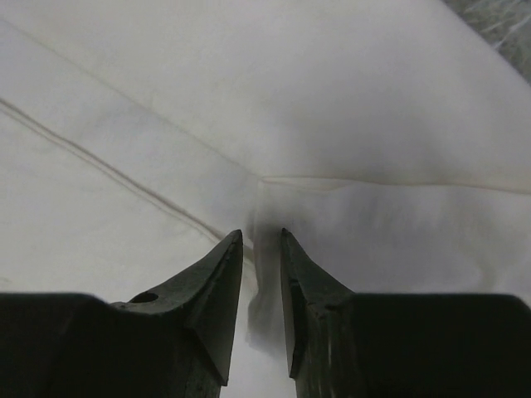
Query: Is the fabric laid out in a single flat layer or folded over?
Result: It's folded over, with layers and edges overlapping.
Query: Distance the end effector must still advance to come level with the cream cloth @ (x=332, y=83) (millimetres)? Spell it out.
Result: thirty-two millimetres
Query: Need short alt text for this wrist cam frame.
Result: Black gripper over pale folded fabric
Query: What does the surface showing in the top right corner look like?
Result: It's a grey, mottled surface, mostly hidden.
